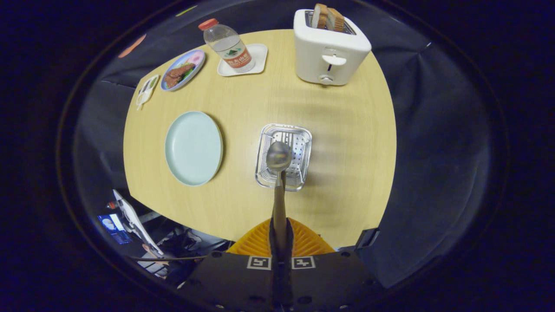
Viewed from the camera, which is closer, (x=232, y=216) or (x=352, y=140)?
(x=352, y=140)

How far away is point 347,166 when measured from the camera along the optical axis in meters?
0.282

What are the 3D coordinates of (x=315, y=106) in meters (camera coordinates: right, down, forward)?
(0.074, -0.132, 0.281)

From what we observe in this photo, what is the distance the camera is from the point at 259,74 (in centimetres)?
28.2

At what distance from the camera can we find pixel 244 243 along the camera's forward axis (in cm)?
8.4

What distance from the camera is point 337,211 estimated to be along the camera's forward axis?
28.3 centimetres

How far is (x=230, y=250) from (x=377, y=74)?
19.89 inches

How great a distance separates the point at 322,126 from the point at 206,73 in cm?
38.0

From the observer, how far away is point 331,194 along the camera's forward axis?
28.5cm

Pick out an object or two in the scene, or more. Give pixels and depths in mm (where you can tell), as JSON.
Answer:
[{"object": "wire cutlery holder", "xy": [304, 141]}, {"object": "spoon", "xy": [278, 156]}, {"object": "pale blue plate", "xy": [194, 147], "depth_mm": 309}]

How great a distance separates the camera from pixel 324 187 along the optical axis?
28.8cm

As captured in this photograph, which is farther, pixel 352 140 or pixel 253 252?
pixel 352 140

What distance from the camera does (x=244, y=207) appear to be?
311 mm

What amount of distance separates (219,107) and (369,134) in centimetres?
36.7

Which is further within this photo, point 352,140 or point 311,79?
point 352,140

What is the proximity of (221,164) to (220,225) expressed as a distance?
7.92 inches

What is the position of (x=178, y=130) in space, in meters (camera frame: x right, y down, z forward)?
(-0.285, -0.091, 0.302)

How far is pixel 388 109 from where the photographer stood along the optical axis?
26.1 cm
